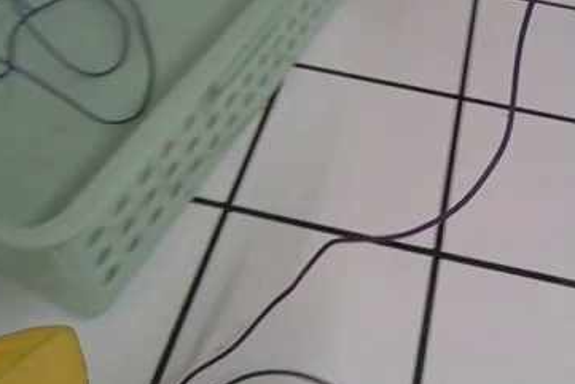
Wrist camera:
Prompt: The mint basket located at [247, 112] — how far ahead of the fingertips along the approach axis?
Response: Approximately 0.22 meters.

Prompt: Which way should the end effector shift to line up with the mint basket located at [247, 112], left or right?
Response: From what I can see, left.

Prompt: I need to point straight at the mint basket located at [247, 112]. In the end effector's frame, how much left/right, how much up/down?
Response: Go 0.06 meters to the left and 0.06 meters down.

